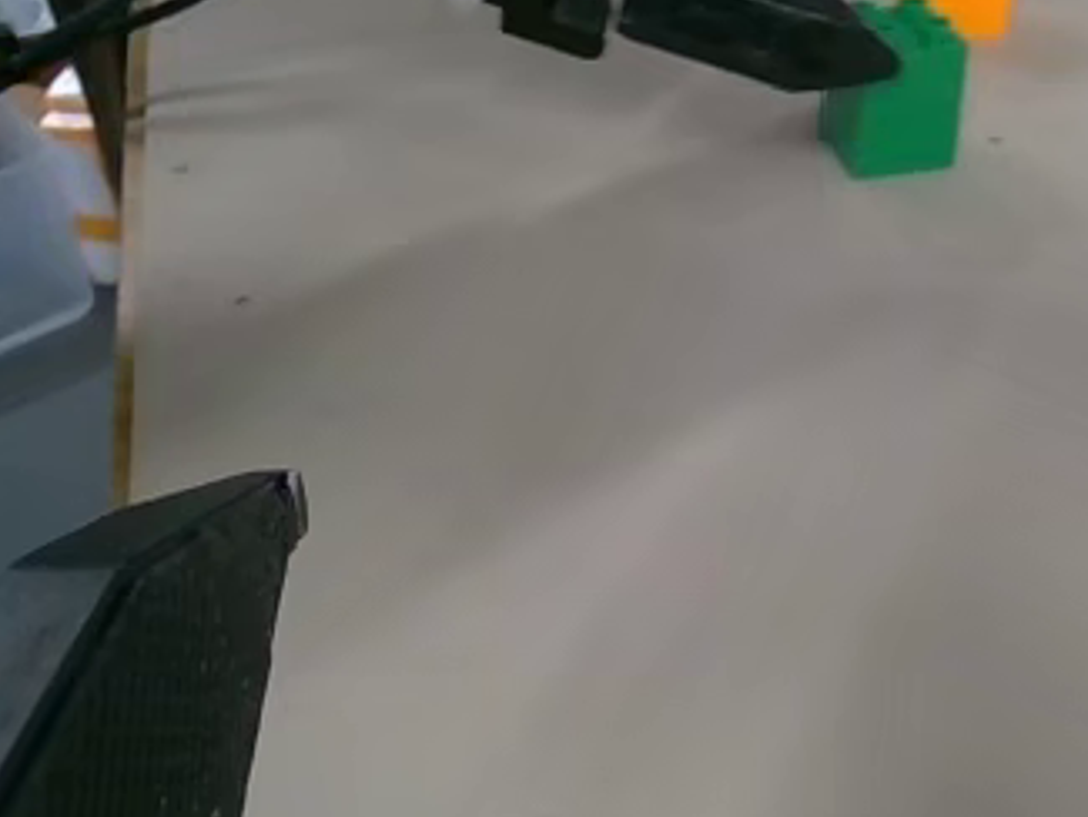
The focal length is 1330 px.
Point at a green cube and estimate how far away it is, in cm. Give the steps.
Position in the image: (898, 125)
Opposite edges: (886, 175), (901, 1)
Size in pixels = sqrt((901 - 886)^2 + (175 - 1)^2) = 175 px
True size: about 4.9 cm
Depth = focal length * true size / size in pixels = 1330 * 4.9 / 175 = 37.2 cm
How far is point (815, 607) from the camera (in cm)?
25.4
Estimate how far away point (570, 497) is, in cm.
27.9
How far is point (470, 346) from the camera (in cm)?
32.0
